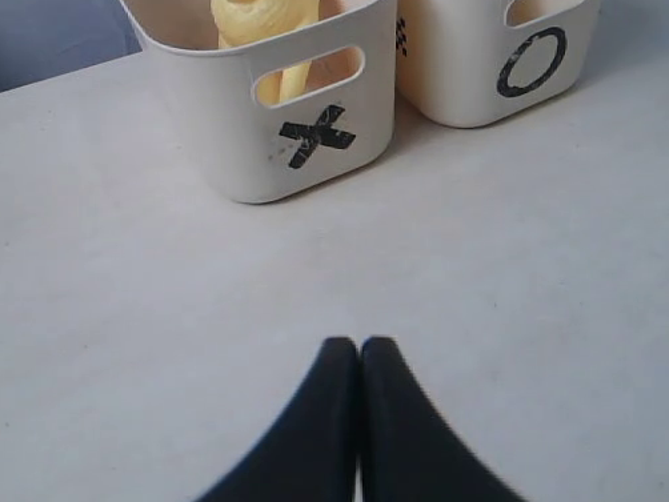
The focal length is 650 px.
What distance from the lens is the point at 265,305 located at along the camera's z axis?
1.442 feet

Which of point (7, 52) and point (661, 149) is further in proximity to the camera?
point (7, 52)

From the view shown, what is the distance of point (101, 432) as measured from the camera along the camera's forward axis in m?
0.394

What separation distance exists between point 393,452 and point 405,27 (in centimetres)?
45.6

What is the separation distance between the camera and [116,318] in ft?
1.460

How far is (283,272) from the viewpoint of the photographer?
456 mm

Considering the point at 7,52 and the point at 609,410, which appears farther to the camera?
the point at 7,52

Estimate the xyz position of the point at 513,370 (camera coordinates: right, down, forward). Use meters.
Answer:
(0.106, 0.071, 0.391)

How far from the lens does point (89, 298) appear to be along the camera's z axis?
1.502 feet

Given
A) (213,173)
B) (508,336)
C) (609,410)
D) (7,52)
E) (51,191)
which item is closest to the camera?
(609,410)

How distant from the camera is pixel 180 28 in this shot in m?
0.606

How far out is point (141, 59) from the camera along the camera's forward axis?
2.126 feet

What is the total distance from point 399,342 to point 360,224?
10.4 cm

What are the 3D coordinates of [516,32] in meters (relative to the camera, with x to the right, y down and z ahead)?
(0.132, -0.159, 0.465)

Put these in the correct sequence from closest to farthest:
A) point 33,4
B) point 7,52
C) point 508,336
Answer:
1. point 508,336
2. point 33,4
3. point 7,52

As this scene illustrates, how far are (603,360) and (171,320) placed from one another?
271mm

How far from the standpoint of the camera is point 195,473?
1.222ft

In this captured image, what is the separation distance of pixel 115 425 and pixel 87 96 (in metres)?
0.345

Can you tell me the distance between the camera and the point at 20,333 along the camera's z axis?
44.4cm

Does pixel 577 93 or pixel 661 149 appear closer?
pixel 661 149

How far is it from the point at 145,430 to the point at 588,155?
0.370 meters

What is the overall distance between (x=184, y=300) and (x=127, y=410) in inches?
3.18

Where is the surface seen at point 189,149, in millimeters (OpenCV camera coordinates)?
(-110, -78, 501)
